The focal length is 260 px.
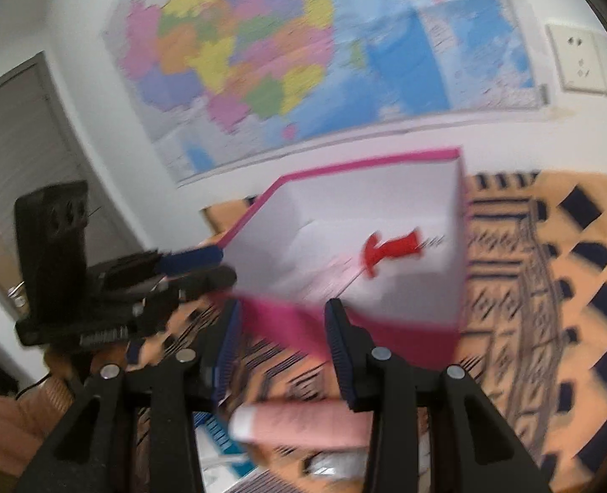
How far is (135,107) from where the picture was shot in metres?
0.585

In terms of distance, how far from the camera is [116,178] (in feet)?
3.457

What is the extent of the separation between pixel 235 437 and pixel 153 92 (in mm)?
748

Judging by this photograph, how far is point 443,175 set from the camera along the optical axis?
0.949 feet

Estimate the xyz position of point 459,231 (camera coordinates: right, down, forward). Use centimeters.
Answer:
(20.8, -1.8, 29.9)

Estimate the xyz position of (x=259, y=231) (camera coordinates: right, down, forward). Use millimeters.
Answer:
(-68, -24, 392)

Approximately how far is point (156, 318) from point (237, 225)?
0.804 feet

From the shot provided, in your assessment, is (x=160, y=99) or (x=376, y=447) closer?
(x=376, y=447)

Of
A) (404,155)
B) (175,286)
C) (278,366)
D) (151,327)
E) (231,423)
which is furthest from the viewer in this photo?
(404,155)

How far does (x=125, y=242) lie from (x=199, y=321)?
1.183m

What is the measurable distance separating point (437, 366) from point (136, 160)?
1063 millimetres

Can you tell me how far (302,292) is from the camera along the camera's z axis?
349mm

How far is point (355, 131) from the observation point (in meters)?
0.361

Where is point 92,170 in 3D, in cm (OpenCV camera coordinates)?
(-114.4, -41.7, 102.0)

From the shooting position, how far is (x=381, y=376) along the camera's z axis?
70 mm

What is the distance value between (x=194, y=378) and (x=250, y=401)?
0.220m

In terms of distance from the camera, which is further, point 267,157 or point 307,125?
point 267,157

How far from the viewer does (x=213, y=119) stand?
482 millimetres

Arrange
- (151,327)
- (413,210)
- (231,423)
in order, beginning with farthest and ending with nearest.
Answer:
(413,210), (231,423), (151,327)

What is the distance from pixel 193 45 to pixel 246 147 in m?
0.255

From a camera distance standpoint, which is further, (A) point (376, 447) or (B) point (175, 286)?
(B) point (175, 286)

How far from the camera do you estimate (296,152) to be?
443mm

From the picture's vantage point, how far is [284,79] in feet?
1.150
